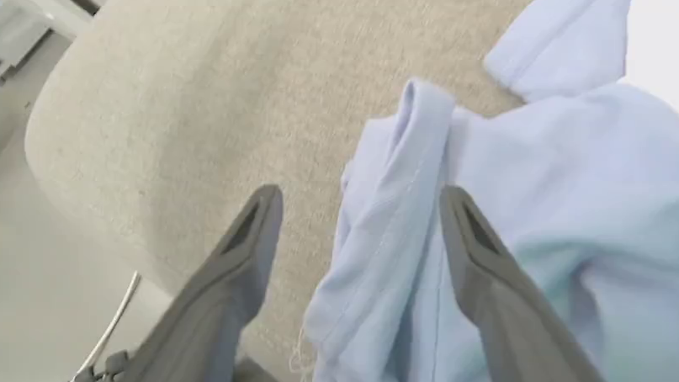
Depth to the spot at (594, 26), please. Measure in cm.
18.2 centimetres
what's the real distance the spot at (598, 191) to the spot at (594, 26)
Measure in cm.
9.7 centimetres
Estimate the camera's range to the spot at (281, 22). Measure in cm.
28.2 centimetres
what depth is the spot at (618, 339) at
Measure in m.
0.128 metres
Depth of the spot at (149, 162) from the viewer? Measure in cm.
29.7 centimetres
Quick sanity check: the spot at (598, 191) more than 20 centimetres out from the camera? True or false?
false
